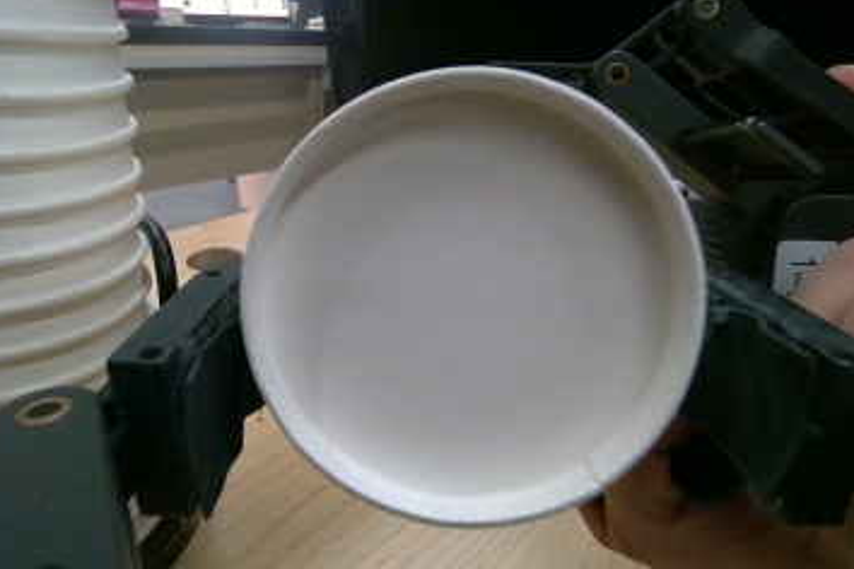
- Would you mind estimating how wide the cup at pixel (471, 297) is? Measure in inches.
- Looks like 2.7 in.
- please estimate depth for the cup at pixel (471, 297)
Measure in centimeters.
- The camera is 8.3 cm from the cup at pixel (471, 297).
